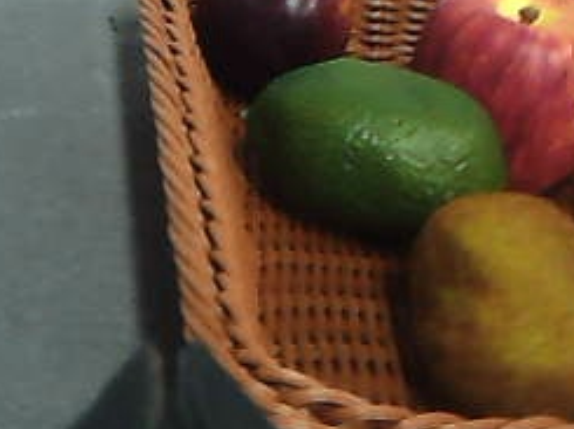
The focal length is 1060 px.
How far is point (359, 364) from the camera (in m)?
0.301
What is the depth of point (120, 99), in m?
0.427
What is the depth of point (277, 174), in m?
0.345
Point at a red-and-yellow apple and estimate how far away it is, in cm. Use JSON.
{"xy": [533, 50], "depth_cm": 35.4}
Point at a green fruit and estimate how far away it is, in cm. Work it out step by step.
Location: (359, 144)
Edges: (249, 125), (505, 173)
Apparent size = √((505 - 249)² + (173 - 125)²) = 260 px
Actual size ≈ 8.2 cm
Distance from the camera = focal length × actual size / apparent size = 1060 × 8.2 / 260 = 33.4 cm
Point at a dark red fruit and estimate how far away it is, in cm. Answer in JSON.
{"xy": [277, 1], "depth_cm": 39.4}
